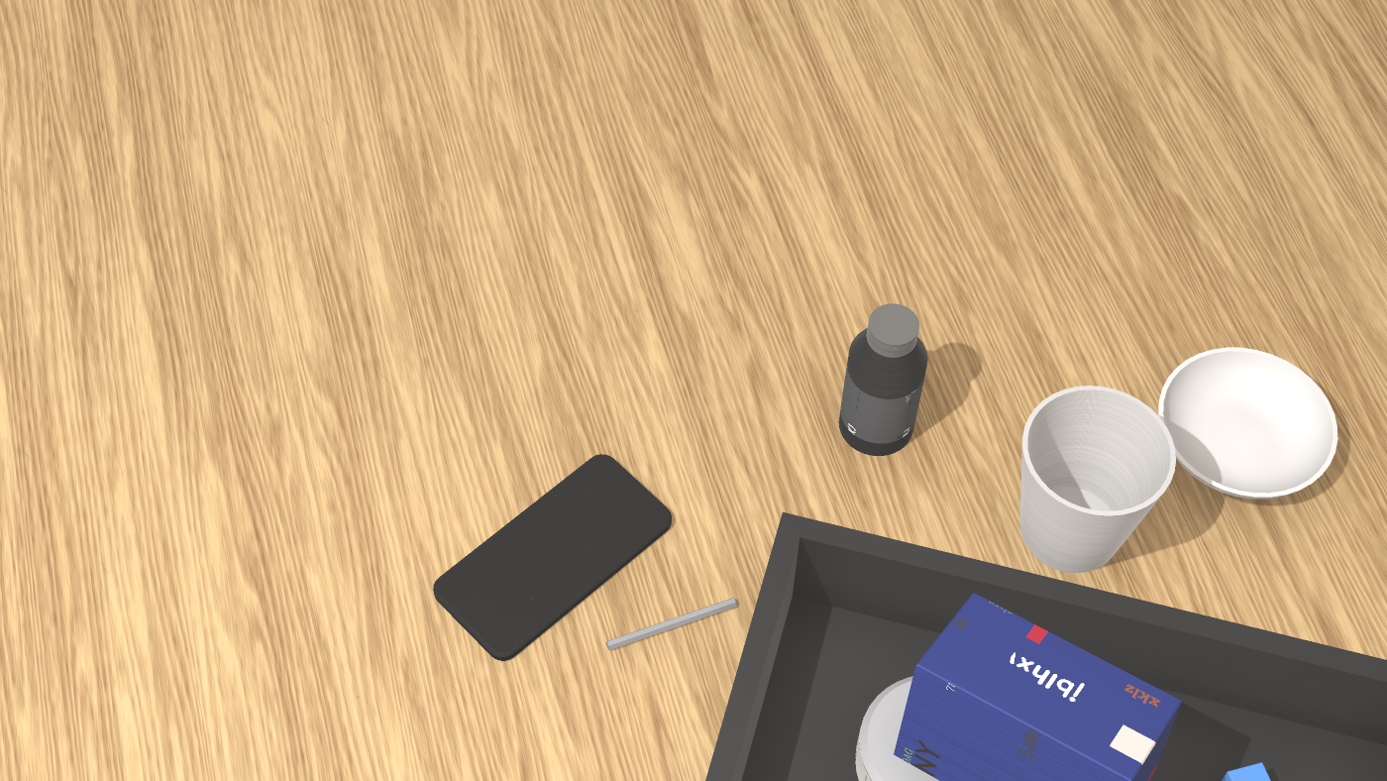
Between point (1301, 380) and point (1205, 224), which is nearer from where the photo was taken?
point (1301, 380)

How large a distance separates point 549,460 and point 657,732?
7.68 inches

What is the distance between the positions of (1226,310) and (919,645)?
0.33 metres

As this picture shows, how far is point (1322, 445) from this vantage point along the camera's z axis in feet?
3.91

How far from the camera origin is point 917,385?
1.15 metres

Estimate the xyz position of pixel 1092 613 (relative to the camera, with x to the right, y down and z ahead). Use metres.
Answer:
(0.222, 0.124, 1.065)

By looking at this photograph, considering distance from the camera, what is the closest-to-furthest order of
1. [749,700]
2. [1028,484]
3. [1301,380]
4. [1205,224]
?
[749,700] → [1028,484] → [1301,380] → [1205,224]

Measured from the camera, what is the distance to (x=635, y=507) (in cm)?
116.9

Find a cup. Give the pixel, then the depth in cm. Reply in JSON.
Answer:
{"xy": [1090, 471], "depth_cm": 117.3}

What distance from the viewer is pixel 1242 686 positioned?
1.09 m

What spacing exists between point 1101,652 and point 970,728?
146 mm

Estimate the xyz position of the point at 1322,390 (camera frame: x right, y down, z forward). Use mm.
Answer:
(395, 0, 1203)

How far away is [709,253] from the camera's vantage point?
128.9 cm

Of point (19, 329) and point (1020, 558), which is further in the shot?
point (19, 329)

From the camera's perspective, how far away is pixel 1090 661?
39.24 inches

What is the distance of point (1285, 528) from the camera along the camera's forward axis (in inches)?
46.38

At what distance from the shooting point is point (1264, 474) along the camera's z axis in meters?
1.20

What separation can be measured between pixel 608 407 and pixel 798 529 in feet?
0.61
